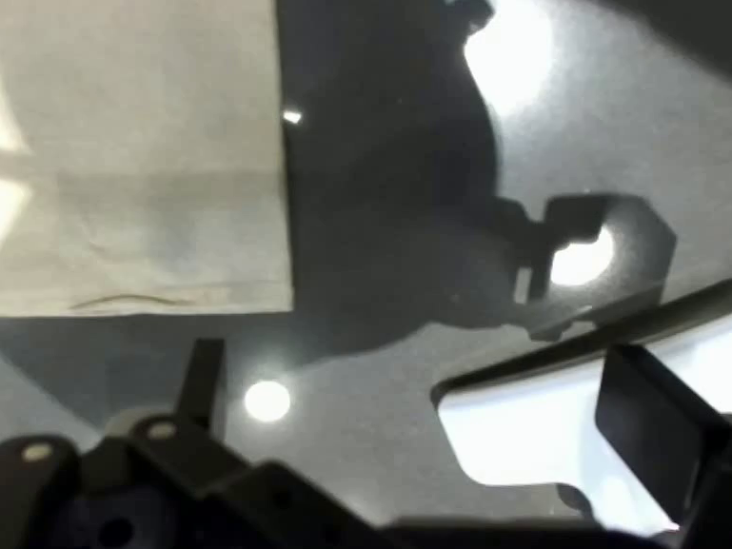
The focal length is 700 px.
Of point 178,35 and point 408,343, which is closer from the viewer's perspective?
point 178,35

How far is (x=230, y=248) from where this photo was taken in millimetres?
193

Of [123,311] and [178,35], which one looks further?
[123,311]

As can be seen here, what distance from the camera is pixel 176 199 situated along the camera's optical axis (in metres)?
0.19

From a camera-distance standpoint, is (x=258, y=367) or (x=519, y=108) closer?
(x=519, y=108)

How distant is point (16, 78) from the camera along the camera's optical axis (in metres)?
0.17

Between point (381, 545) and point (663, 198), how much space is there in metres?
0.14

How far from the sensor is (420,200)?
0.19 m

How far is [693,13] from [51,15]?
152 mm

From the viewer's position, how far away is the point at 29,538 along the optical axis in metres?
0.08

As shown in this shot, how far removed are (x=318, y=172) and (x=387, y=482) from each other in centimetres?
10.4

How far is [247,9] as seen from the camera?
0.17 m

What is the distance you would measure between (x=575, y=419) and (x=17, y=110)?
17.1 cm

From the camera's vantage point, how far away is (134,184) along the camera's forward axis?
186 millimetres

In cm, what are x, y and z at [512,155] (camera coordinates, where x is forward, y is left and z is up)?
(18.2, -3.6, 3.0)

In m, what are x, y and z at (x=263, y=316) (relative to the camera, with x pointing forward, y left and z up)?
(0.201, 0.030, -0.012)

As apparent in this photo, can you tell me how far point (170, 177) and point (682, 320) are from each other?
144mm

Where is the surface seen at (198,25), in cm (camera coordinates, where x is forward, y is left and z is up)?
(17.0, 4.1, 6.1)

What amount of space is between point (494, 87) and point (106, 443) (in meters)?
0.12

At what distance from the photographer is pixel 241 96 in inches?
6.97

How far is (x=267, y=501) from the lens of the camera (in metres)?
0.09
